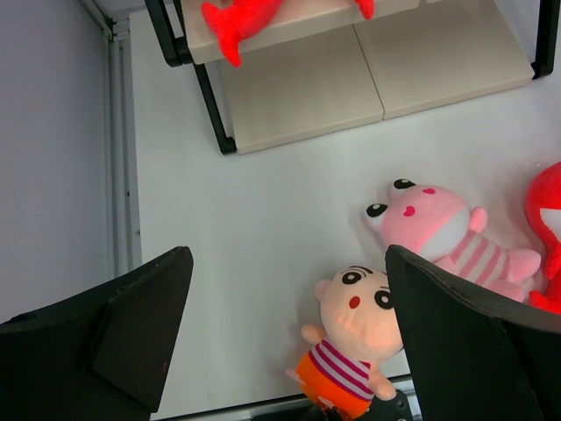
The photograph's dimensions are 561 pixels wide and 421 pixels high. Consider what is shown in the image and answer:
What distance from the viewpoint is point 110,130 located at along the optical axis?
1.997 feet

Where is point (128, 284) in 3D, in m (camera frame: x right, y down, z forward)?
(-0.045, 0.021, 0.099)

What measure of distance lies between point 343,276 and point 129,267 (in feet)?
1.091

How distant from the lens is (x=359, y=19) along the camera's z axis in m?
0.323

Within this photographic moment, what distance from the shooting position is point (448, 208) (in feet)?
1.344

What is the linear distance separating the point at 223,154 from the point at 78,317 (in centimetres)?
48.8

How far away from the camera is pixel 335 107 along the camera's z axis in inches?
20.55

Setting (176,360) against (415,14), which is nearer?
(176,360)

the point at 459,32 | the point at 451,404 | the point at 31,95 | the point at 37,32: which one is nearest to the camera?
the point at 451,404

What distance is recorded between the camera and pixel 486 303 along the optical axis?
0.083 m

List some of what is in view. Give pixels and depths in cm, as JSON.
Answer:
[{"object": "boy doll", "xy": [355, 325], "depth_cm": 37.1}]

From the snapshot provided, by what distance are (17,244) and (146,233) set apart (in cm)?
16.4

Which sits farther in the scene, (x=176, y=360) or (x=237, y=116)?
(x=237, y=116)

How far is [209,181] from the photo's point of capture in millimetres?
535

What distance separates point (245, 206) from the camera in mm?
517

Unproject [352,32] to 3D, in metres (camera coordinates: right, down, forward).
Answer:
(0.111, -0.293, 0.557)

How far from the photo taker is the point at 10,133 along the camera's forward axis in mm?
409

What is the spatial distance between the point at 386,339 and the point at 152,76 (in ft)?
1.860
